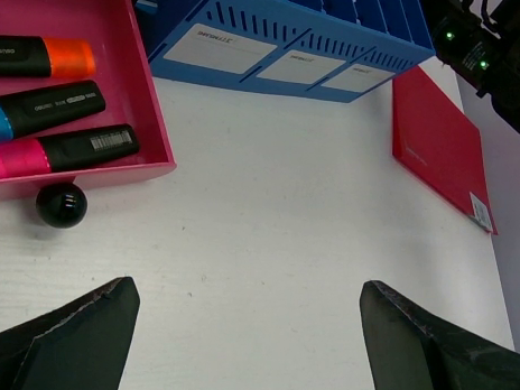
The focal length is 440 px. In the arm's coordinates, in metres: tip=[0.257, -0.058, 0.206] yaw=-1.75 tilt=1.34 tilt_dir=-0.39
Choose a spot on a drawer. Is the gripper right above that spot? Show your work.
Drawer: at (25, 0)
Spot straight below the gripper: (57, 346)
Offset right in the image ≈ -0.070 m
Offset up in the image ≈ 0.229 m
Image right, in the arm's axes = (cos(yaw), sin(yaw)) = (cos(-1.75), sin(-1.75)) = (-0.178, -0.984)
Image up, in the arm's axes = (-sin(yaw), cos(yaw)) = (0.984, -0.178)
Move = offset right × image right + offset up × image up = -0.070 × (-0.178, -0.984) + 0.229 × (0.984, -0.178) = (0.238, 0.028) m
Target = tip + move = (0.257, -0.058) + (0.238, 0.028) = (0.495, -0.030) m
Length of the move = √(0.238² + 0.028²) = 0.240 m
Lined up (within 0.02 m)? 0.240 ≥ 0.02, so no
